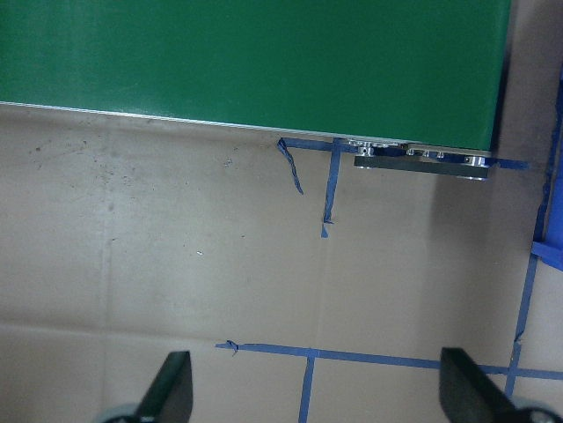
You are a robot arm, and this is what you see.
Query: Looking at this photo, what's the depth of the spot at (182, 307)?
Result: I'd estimate 47.5 centimetres.
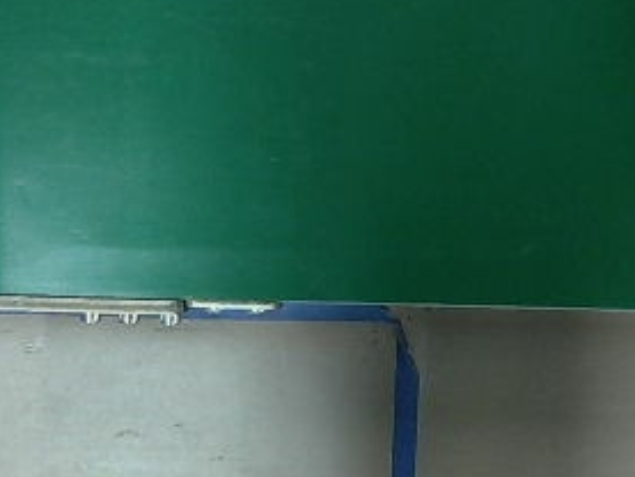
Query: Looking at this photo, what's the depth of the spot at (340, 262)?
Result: I'd estimate 37.5 centimetres.
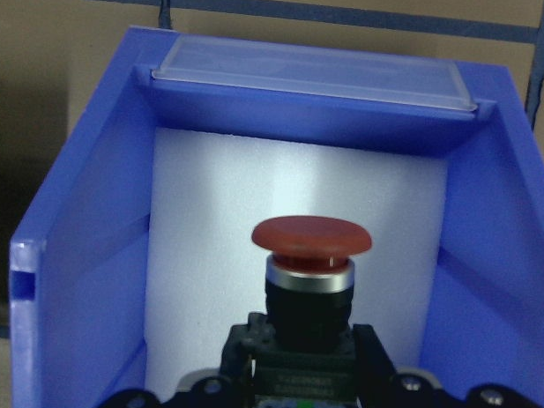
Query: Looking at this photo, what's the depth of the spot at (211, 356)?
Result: I'd estimate 26.0 centimetres.
